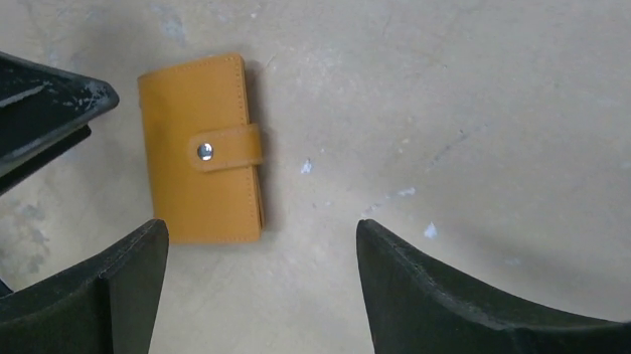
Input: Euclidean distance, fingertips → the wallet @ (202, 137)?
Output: The wallet @ (202, 137) sits 10.7 cm from the gripper's fingertips.
